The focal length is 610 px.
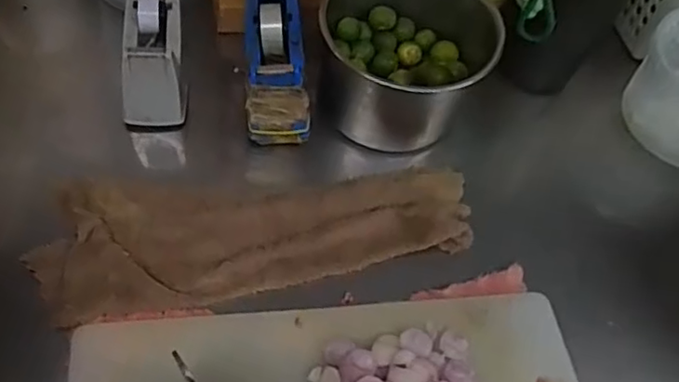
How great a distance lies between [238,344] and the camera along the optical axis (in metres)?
0.45

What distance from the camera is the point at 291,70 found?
1.636ft

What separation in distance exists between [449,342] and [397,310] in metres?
0.04

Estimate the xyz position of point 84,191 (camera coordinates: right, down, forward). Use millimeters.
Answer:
(-218, 1, 497)

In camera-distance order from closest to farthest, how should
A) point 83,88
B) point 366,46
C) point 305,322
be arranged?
point 305,322 → point 366,46 → point 83,88

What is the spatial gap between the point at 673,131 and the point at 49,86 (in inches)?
25.39

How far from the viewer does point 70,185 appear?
49.5 centimetres

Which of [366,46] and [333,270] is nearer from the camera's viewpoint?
[333,270]

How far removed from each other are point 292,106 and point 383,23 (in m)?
0.14

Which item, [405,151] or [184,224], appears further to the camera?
[405,151]

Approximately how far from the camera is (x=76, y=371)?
42.0 cm

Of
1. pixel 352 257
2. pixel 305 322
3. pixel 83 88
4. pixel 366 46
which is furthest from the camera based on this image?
pixel 83 88

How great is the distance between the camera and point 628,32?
2.248ft

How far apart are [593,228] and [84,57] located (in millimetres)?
630

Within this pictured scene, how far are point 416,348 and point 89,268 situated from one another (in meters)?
0.26

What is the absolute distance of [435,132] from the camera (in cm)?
58.4

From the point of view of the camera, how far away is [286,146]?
1.901 feet

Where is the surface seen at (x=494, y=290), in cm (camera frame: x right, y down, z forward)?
(12.4, 8.1, 51.8)

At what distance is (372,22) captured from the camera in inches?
23.47

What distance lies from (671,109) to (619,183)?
15.5 centimetres

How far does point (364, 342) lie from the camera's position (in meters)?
0.47

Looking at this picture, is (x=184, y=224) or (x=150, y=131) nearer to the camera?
(x=184, y=224)

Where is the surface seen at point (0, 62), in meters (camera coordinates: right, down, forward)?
(-0.360, -0.136, 0.605)
